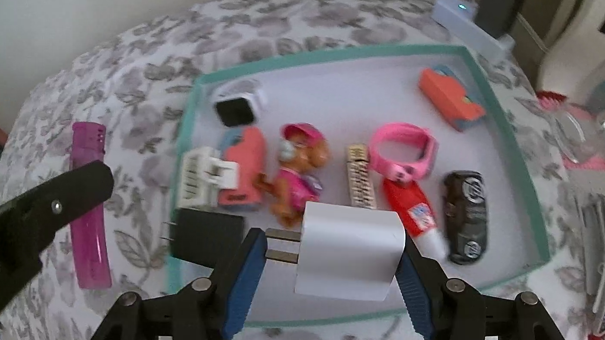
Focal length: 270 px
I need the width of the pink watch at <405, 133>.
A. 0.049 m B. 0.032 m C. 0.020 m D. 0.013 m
A
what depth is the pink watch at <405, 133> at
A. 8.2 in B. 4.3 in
A
